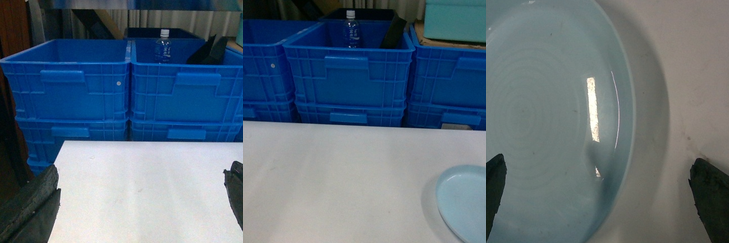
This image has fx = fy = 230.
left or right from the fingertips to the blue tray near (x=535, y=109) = left
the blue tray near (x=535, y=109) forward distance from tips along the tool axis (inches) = 2
